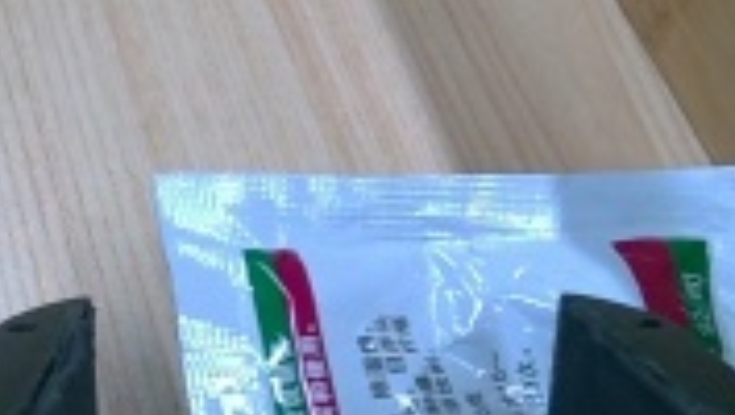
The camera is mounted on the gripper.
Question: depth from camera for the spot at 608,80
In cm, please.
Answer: I'd say 15.1 cm.

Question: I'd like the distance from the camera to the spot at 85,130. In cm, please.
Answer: 13.6 cm, roughly.

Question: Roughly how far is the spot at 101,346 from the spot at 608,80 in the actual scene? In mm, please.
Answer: About 89 mm.

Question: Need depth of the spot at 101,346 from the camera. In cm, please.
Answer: Looks like 11.9 cm.

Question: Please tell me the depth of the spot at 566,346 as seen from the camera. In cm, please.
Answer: Close to 8.9 cm.

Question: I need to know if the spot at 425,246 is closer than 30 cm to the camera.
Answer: yes

